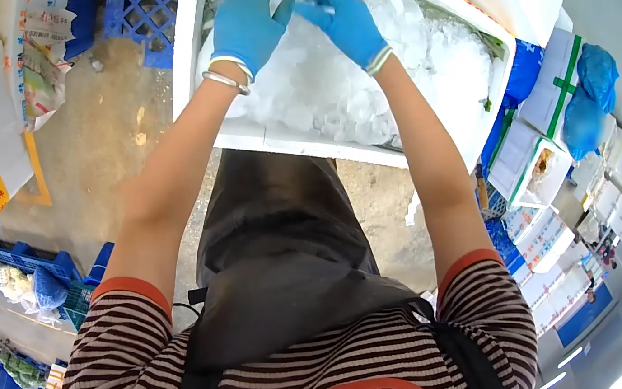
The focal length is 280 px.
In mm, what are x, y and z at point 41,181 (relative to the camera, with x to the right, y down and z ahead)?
(-1643, -59, 1106)

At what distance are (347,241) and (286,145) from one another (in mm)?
223

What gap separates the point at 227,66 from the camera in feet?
0.954

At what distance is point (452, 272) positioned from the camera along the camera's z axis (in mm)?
278

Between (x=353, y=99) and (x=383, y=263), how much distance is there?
204.2 cm

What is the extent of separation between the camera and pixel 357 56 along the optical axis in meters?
0.319

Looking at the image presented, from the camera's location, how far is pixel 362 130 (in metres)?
0.530

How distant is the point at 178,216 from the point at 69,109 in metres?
1.315

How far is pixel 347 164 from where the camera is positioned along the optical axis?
1517 mm

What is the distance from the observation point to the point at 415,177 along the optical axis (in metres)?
0.382

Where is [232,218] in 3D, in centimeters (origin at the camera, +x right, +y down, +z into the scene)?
(-16.0, 4.9, 55.4)

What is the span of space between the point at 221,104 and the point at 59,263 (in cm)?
216.2

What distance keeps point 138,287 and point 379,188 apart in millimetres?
1595

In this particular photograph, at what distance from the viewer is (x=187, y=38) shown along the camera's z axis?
34.7 centimetres

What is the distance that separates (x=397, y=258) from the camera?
223.9cm

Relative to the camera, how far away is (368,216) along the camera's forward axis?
71.14 inches

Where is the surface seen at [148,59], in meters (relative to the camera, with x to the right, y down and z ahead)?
(-0.612, -0.529, 0.851)

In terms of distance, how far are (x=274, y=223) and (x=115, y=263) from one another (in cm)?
34.6
